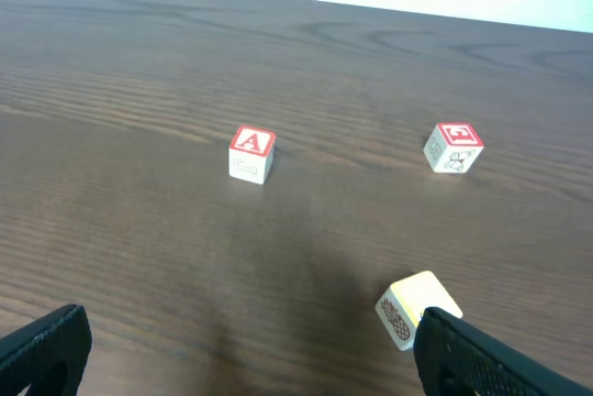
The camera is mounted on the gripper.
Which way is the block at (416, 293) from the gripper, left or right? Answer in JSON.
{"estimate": "right"}
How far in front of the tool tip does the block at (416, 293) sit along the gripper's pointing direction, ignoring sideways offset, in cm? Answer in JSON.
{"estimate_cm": 8}
